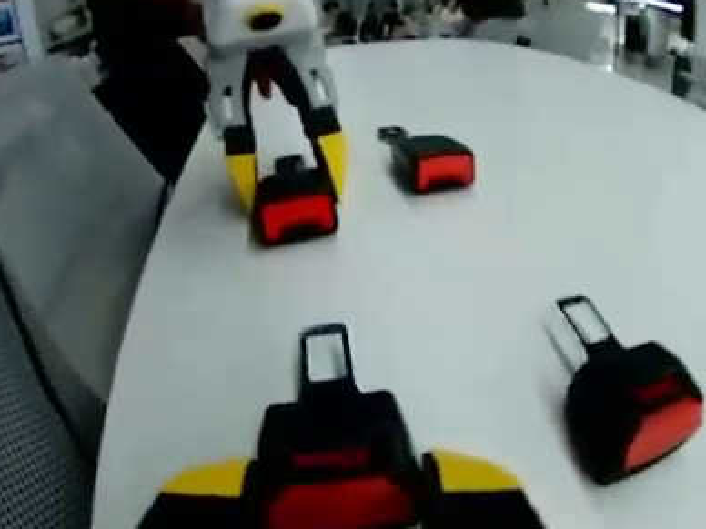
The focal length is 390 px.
depth of the point at x=499, y=489 - 0.078 m
depth of the point at x=84, y=349 - 0.189 m
the point at x=259, y=368 camera depth - 0.167 m
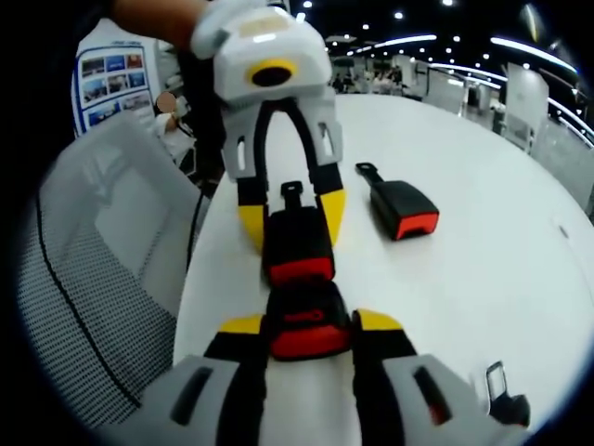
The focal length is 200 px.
depth of the point at x=397, y=222 - 0.154 m
depth of the point at x=374, y=127 - 0.448 m
the point at x=313, y=240 camera depth - 0.143 m
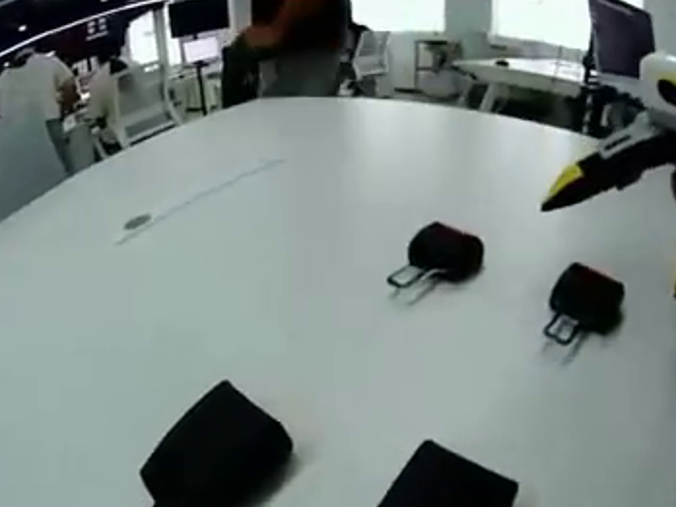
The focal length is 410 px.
depth of the point at x=640, y=152 - 0.248 m
depth of the point at x=370, y=459 - 0.191 m
the point at x=173, y=8 camera depth - 2.981 m
